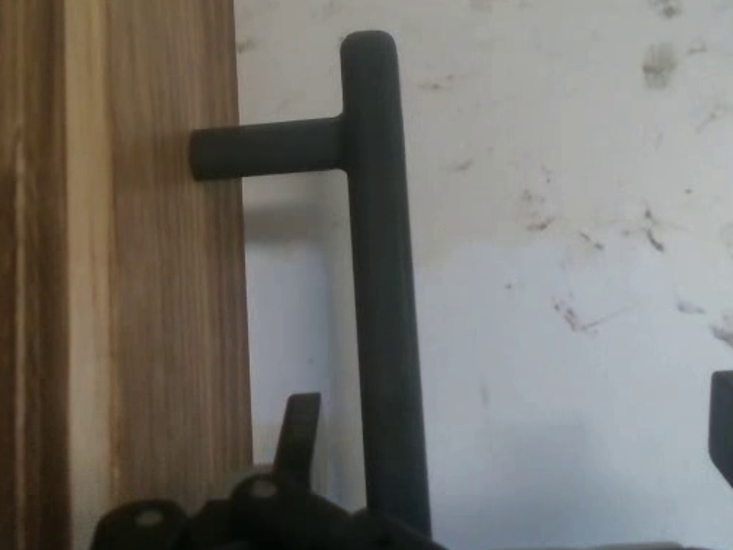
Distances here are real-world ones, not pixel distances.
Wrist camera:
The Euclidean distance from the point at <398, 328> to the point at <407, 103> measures 4 inches.
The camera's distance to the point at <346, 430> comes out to 11 inches.
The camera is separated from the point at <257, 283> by 11 inches.
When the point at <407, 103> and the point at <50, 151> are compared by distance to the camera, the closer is the point at <50, 151>.
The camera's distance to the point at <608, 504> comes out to 10 inches.
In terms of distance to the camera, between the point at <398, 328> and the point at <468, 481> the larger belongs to the point at <468, 481>.
